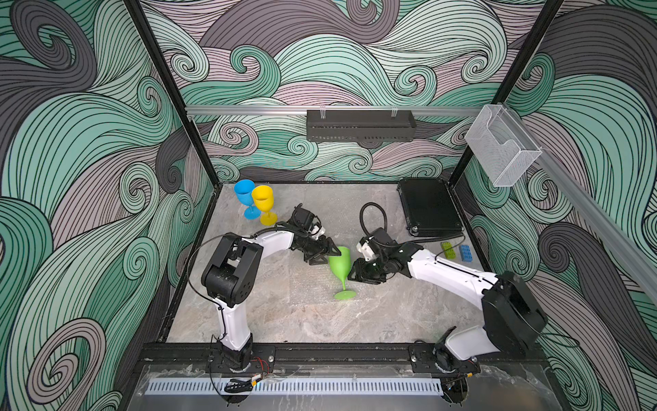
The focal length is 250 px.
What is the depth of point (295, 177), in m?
1.25
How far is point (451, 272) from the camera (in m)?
0.52
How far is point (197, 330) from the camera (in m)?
0.81
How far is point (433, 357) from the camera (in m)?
0.74
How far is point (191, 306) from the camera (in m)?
0.85
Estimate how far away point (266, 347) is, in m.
0.77
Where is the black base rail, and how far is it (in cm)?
(343, 353), 76.4 cm
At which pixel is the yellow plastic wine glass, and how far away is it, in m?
(262, 195), 1.020 m
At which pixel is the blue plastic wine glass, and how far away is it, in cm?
(244, 188), 99.2 cm
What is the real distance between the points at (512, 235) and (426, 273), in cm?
55.8
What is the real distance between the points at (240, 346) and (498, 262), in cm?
95.6
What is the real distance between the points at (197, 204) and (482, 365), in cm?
120.2
